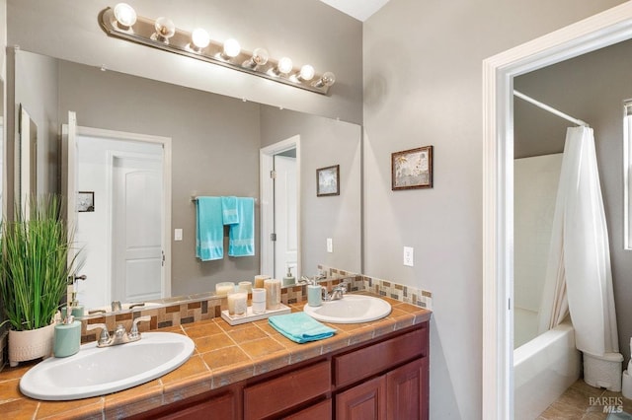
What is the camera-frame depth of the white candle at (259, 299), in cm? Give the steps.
Edges: (259, 287), (259, 314)
True span parallel to the image plane ≈ 13.1 cm
Span in pixels = 314 − 287 = 27 px
Focal length ≈ 310 px
Distance = focal length × true span / span in pixels = 310 × 13.1 / 27 = 150.4 cm
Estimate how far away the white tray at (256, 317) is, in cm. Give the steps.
Edges: (221, 318), (290, 307)
True span parallel to the image plane ≈ 34.0 cm
Span in pixels = √((290 − 221)² + (318 − 307)²) = 70 px
Distance = focal length × true span / span in pixels = 310 × 34.0 / 70 = 150.6 cm
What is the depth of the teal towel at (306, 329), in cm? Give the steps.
Edges: (268, 319), (335, 333)
True span parallel to the image plane ≈ 30.5 cm
Span in pixels = √((335 − 268)² + (333 − 319)²) = 68 px
Distance = focal length × true span / span in pixels = 310 × 30.5 / 68 = 139.0 cm
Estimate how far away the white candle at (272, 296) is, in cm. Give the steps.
Edges: (272, 278), (273, 309)
True span parallel to the image plane ≈ 16.5 cm
Span in pixels = √((273 − 272)² + (309 − 278)²) = 31 px
Distance = focal length × true span / span in pixels = 310 × 16.5 / 31 = 165.0 cm
